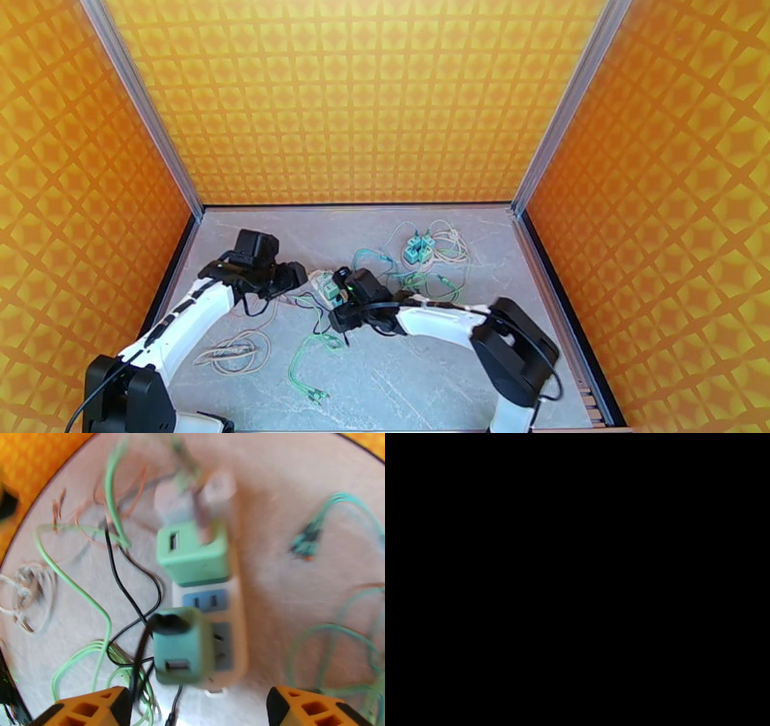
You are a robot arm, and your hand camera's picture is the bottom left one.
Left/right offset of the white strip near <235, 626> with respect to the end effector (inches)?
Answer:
right: 0.9in
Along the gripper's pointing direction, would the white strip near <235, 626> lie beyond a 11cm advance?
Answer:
no
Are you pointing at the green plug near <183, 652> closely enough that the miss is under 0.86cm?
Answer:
no
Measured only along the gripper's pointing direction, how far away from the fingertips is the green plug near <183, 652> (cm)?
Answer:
about 1.1cm
